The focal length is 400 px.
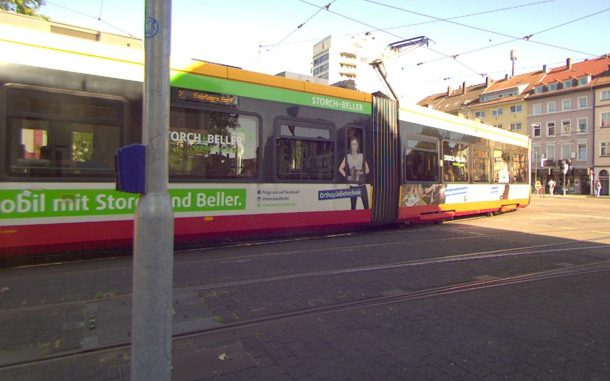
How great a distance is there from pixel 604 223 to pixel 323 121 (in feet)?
32.4

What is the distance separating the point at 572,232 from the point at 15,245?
11448 mm

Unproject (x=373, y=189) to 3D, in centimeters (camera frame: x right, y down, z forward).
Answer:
(160, -3, 921)

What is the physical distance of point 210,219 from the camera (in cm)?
716

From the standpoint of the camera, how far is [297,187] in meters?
8.08

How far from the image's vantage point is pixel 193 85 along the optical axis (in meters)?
6.89

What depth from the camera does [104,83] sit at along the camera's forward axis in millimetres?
6232

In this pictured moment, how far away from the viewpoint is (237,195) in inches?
291

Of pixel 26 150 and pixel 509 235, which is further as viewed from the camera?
pixel 509 235

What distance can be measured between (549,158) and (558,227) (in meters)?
55.1

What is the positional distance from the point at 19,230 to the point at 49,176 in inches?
30.3

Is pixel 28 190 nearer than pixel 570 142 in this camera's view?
Yes

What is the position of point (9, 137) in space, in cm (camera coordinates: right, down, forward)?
(-398, -69, 559)

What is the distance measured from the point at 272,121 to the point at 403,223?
5.39 meters

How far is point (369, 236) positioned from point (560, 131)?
60014mm

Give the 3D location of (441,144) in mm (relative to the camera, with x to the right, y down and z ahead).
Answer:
(4017, -1315, 11498)

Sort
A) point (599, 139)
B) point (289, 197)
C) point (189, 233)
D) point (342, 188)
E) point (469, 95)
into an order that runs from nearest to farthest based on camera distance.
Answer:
point (189, 233), point (289, 197), point (342, 188), point (599, 139), point (469, 95)

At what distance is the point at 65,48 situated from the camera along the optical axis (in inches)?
237

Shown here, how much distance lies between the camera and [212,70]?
23.4 ft

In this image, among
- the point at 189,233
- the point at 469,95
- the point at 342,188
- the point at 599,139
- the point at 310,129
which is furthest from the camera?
the point at 469,95

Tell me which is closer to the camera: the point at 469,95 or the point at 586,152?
the point at 586,152

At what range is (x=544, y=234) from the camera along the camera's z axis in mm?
9378

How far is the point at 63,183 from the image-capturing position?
232 inches
